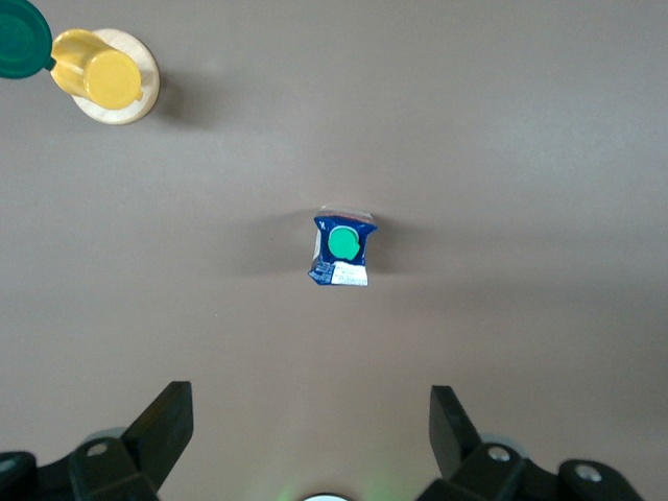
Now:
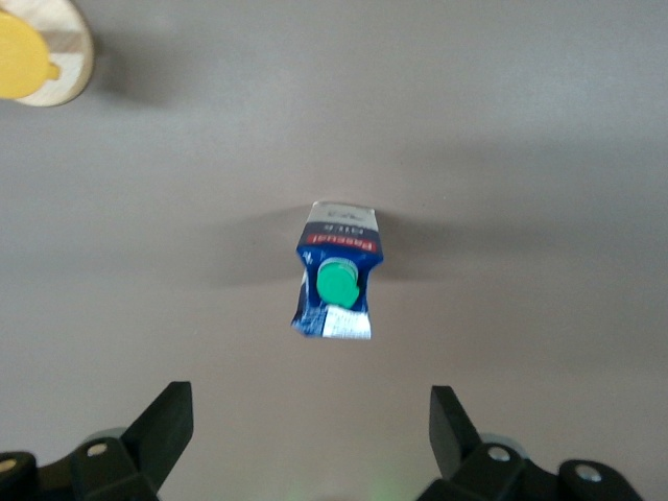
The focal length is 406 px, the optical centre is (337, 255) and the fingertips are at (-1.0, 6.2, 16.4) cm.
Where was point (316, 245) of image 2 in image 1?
[328, 217]
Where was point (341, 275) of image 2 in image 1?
[346, 235]
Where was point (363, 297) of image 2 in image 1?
[362, 253]
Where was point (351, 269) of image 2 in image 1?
[353, 233]
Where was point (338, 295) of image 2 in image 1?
[343, 251]
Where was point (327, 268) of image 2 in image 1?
[336, 232]
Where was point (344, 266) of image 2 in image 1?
[349, 230]
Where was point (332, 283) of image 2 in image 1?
[339, 242]
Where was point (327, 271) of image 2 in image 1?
[336, 234]
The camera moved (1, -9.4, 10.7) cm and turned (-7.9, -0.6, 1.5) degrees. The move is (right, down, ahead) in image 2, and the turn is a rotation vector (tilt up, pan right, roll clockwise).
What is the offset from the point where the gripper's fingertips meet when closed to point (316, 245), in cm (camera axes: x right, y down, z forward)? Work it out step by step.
Match in image 1: (328, 217)
Lens distortion: small
With the camera's turn undone = (328, 217) rotated by (7.9, 0.6, -1.5) degrees = (330, 160)
Disparity in y = 160 − 245 = -85 px
Pixels from centre = 160 − 255 = -95 px
Depth = (focal length × move down − pixels from centre × move ahead) ÷ disparity = (406 × (-9.4) − (-95) × 10.7) ÷ (-85) = (-3816.4 − (-1016.5)) ÷ (-85) = -2799.9 ÷ (-85) = 32.9 cm
Right of the camera = (x − centre x) × depth ÷ focal length = (316 − 337) × 32.9 ÷ 406 = -1.7 cm
Down from the camera = (y − centre y) × depth ÷ focal length = (245 − 255) × 32.9 ÷ 406 = -0.8 cm
Offset = (right, down, depth) − fingertips = (-1.7, -0.8, 32.9) − (-1.0, 6.2, 16.4) = (-0.7, -7.0, 16.5) cm
Would the fingertips close on that exact spot? no
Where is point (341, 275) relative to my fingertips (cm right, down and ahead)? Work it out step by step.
Match in image 1: (346, 235)
Lens distortion: small
With the camera's turn undone = (346, 235) rotated by (7.9, 0.6, -1.5) degrees = (349, 178)
Disparity in y = 178 − 275 = -97 px
Pixels from centre = 178 − 255 = -77 px
Depth = (focal length × move down − pixels from centre × move ahead) ÷ disparity = (406 × (-9.4) − (-77) × 10.7) ÷ (-97) = (-3816.4 − (-823.9)) ÷ (-97) = -2992.5 ÷ (-97) = 30.9 cm
Right of the camera = (x − centre x) × depth ÷ focal length = (341 − 337) × 30.9 ÷ 406 = 0.3 cm
Down from the camera = (y − centre y) × depth ÷ focal length = (275 − 255) × 30.9 ÷ 406 = 1.5 cm
Offset = (right, down, depth) − fingertips = (0.3, 1.5, 30.9) − (-1.0, 6.2, 16.4) = (1.3, -4.7, 14.5) cm
Would the fingertips close on that exact spot? no
